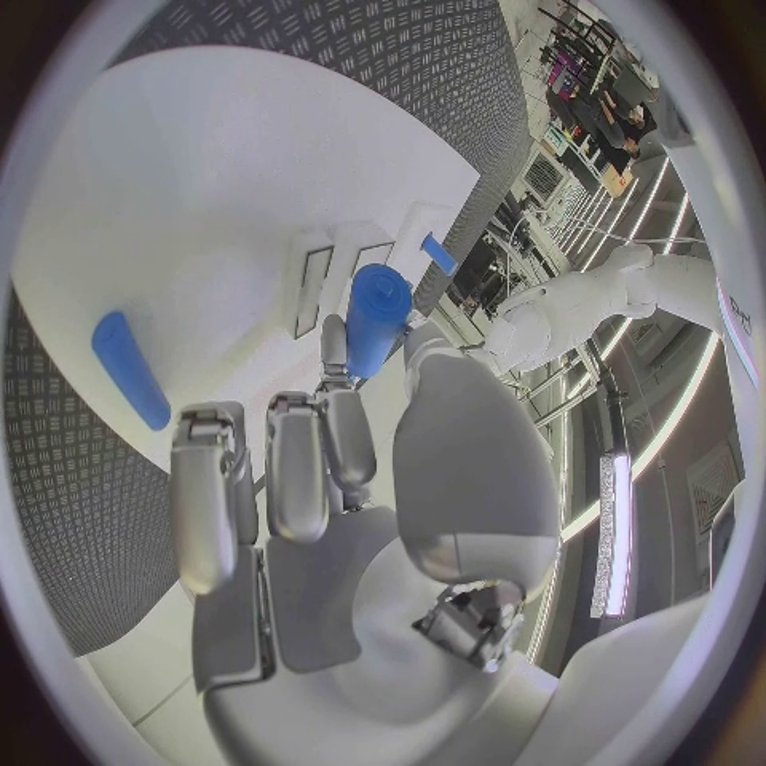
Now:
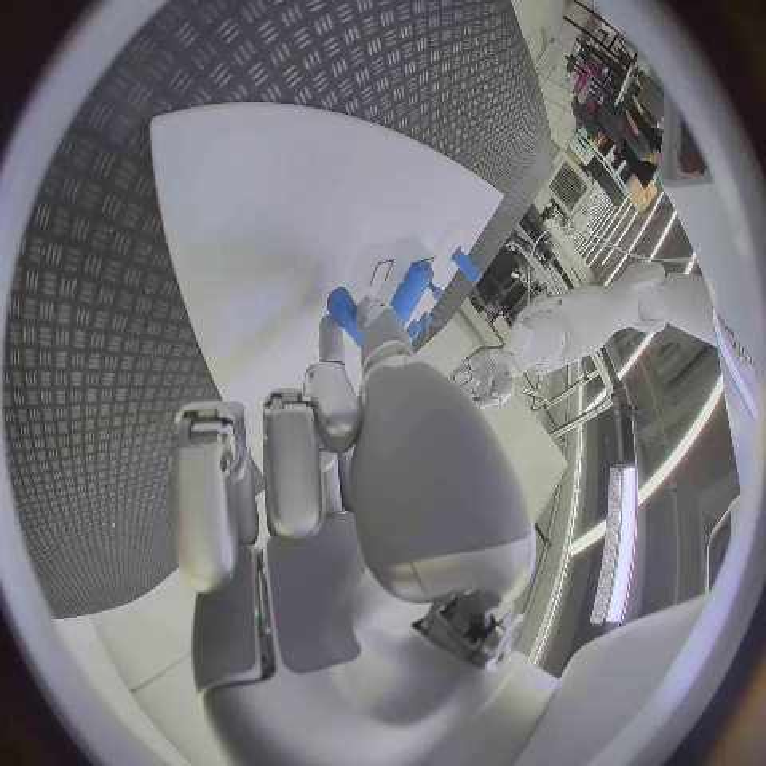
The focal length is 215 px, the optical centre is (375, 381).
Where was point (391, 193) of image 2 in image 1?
[326, 155]
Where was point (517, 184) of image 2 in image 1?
[495, 165]
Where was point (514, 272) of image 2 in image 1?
[492, 264]
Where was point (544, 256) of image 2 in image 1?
[523, 245]
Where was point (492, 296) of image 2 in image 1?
[470, 289]
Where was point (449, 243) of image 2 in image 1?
[417, 227]
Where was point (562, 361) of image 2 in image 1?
[548, 356]
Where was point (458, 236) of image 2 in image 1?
[428, 219]
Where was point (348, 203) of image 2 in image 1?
[257, 170]
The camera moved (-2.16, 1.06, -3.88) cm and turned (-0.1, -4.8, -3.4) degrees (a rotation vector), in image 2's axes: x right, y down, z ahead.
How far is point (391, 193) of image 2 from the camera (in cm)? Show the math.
Match in image 1: (326, 155)
Lens distortion: too large to triangulate
Depth ≈ 11.7 cm
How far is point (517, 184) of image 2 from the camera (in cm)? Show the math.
Match in image 1: (495, 165)
Lens distortion: too large to triangulate
Depth ≈ 26.0 cm
